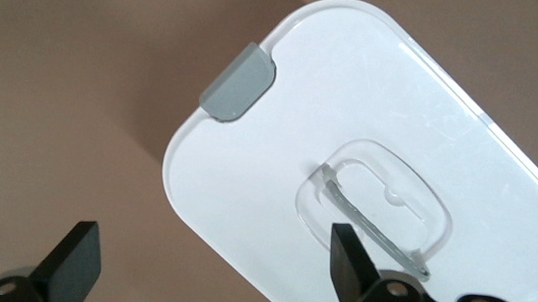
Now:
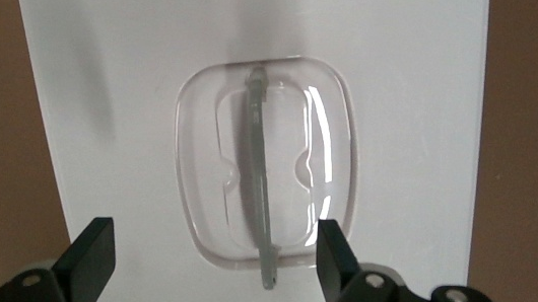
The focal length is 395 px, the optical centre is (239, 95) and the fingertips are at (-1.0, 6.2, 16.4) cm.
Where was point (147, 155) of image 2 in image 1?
[304, 252]
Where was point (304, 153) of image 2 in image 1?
[385, 190]
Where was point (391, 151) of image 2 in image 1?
[432, 152]
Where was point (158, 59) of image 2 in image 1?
[272, 201]
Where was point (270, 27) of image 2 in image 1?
[314, 144]
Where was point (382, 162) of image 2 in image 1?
[432, 161]
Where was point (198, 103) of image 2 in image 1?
[309, 206]
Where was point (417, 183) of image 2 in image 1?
[463, 157]
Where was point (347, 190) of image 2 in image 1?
[428, 190]
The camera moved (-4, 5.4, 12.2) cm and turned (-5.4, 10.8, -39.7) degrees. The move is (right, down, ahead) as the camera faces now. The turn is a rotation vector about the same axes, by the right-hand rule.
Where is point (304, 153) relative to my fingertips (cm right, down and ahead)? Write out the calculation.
In image 1: (385, 190)
Lens distortion: small
Corrected for the turn = (385, 190) rotated by (5.4, -10.8, 39.7) degrees = (233, 194)
Shift in x = 233 - 304 = -71 px
Pixels from centre = 233 - 239 = -6 px
Depth = (focal length × move right - pixels from centre × move ahead) / shift = (395 × (-4) - (-6) × 12.2) / (-71) = (-1580 - (-73.2)) / (-71) = -1506.8 / (-71) = 21.2 cm
Right of the camera = (x - centre x) × depth / focal length = (304 - 239) × 21.2 / 395 = 3.5 cm
Down from the camera = (y - centre y) × depth / focal length = (153 - 95) × 21.2 / 395 = 3.1 cm
Offset = (right, down, depth) - fingertips = (3.5, 3.1, 21.2) - (-1.0, 6.2, 16.4) = (4.5, -3.1, 4.8) cm
Between the fingers? no
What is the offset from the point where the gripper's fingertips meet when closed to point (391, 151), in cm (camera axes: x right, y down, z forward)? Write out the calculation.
In image 1: (432, 152)
Lens distortion: small
Corrected for the turn = (432, 152) rotated by (5.4, -10.8, 39.7) degrees = (288, 193)
Shift in x = 288 - 391 = -103 px
Pixels from centre = 288 - 239 = 49 px
Depth = (focal length × move right - pixels from centre × move ahead) / shift = (395 × (-4) - 49 × 12.2) / (-103) = (-1580 - 597.8) / (-103) = -2177.8 / (-103) = 21.1 cm
Right of the camera = (x - centre x) × depth / focal length = (391 - 239) × 21.1 / 395 = 8.1 cm
Down from the camera = (y - centre y) × depth / focal length = (151 - 95) × 21.1 / 395 = 3.0 cm
Offset = (right, down, depth) - fingertips = (8.1, 3.0, 21.1) - (-1.0, 6.2, 16.4) = (9.1, -3.2, 4.7) cm
Between the fingers? no
